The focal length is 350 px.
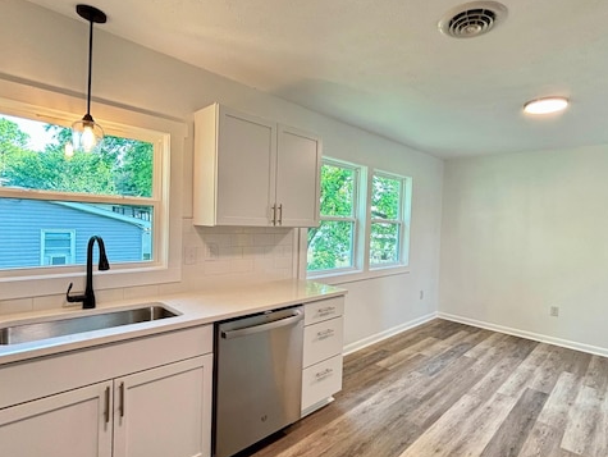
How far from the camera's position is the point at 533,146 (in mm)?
3901

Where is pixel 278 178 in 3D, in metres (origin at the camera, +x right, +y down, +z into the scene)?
(-0.17, -0.36, 2.64)

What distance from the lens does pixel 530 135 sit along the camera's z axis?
344 centimetres

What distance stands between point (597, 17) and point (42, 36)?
267cm

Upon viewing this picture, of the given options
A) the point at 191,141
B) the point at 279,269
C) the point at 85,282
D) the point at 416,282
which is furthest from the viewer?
the point at 416,282

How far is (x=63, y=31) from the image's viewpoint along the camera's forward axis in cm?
201

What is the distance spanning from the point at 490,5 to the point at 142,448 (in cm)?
256

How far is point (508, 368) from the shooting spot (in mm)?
3288

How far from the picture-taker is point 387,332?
4189 mm

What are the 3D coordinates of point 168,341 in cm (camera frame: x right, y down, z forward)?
(-64, 55, 176)

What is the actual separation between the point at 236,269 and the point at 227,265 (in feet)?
0.27

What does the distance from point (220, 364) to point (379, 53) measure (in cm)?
195

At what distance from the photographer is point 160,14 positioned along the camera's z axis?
6.18 feet

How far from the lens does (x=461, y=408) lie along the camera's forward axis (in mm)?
2575

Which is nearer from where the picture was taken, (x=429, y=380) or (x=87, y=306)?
(x=87, y=306)

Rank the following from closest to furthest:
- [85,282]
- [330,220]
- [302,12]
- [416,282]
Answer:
[302,12] < [85,282] < [330,220] < [416,282]

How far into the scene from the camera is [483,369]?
3268 millimetres

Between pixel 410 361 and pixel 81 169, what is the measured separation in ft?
10.4

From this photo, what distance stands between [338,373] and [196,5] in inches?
97.4

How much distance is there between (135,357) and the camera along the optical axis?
5.45 feet

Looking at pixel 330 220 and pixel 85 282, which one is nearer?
pixel 85 282

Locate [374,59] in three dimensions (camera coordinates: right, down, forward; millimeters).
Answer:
(436, -1010, 2122)

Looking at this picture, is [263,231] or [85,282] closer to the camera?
[85,282]
